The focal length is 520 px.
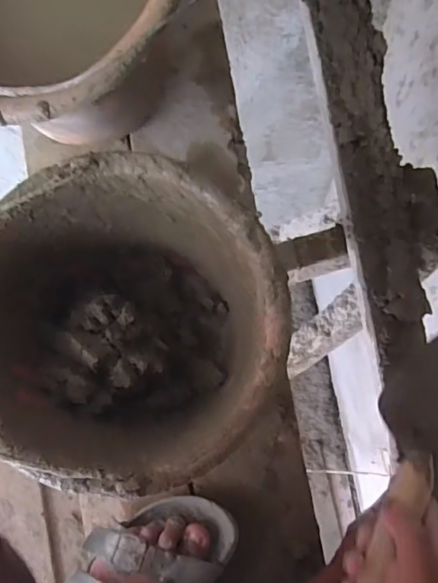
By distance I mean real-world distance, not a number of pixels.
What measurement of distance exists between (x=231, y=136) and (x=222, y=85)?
0.06m

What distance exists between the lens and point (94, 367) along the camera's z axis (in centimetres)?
43.5

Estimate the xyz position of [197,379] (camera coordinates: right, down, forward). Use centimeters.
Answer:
(-2.2, 8.7, 49.2)

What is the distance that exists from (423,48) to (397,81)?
11.0cm

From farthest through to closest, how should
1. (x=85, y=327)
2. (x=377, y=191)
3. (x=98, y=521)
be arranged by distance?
(x=377, y=191) → (x=98, y=521) → (x=85, y=327)

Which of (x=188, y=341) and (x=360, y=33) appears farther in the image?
(x=360, y=33)

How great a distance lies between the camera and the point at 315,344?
0.72 metres

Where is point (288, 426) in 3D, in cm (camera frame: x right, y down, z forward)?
(6.9, 13.7, 50.6)

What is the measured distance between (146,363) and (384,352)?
0.800 feet

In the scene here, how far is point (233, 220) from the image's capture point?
1.240 ft

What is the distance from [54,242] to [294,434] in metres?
0.29

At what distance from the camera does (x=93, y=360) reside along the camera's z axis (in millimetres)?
429

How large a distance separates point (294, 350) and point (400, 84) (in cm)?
48.8

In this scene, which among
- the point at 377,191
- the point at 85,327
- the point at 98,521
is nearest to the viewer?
the point at 85,327

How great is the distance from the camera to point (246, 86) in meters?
1.01

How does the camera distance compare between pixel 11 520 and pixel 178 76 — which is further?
pixel 178 76

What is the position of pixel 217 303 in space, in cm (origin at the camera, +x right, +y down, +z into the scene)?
(-0.3, 1.5, 51.3)

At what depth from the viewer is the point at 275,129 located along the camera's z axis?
121.9 centimetres

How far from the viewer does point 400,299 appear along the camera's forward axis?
0.53m

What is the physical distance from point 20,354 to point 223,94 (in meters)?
0.35

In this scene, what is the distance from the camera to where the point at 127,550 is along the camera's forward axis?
1.470 feet

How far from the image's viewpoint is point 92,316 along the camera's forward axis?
0.45m

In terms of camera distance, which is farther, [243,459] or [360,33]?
[360,33]
